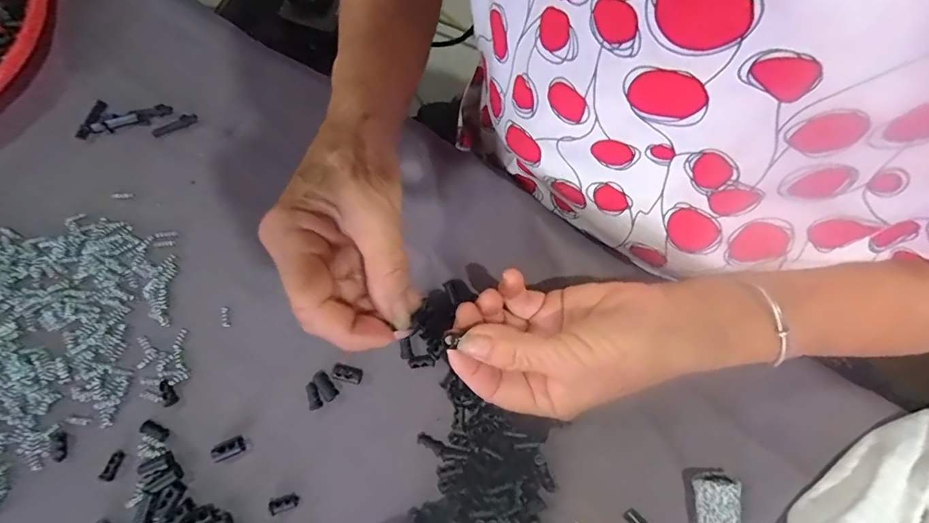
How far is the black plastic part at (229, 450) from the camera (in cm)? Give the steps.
Edges: (210, 456), (246, 441)
Real size: about 2.5 cm
Apparent size = sqrt((246 - 210)^2 + (456 - 441)^2) = 39 px
Focal length: about 460 px
Distance from the camera = focal length * real size / apparent size = 460 * 2.5 / 39 = 29.5 cm
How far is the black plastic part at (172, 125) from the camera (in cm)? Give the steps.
Edges: (154, 136), (195, 115)
Real size: about 3.6 cm
Apparent size = sqrt((195 - 154)^2 + (136 - 115)^2) = 46 px
Distance from the camera = focal length * real size / apparent size = 460 * 3.6 / 46 = 36.0 cm
